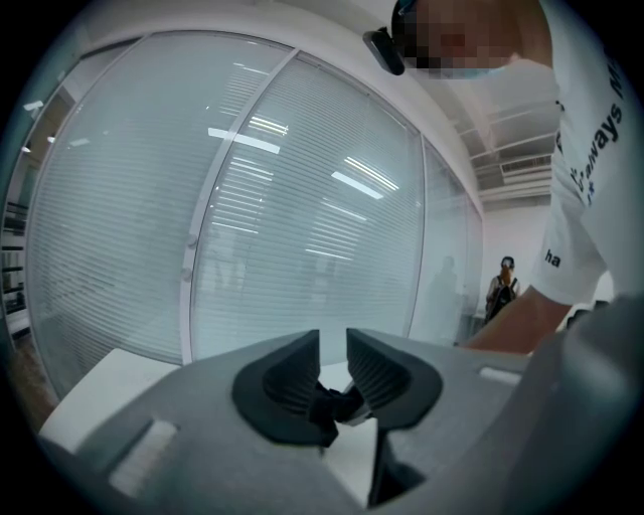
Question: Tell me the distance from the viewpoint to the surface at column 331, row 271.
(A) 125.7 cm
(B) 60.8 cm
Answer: B

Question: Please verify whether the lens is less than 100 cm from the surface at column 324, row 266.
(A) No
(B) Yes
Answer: B

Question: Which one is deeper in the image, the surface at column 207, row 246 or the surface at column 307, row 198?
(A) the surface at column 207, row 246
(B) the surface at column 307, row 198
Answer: B

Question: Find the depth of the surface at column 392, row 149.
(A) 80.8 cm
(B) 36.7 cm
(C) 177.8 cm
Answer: A

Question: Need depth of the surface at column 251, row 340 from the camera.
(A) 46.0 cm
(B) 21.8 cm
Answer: A

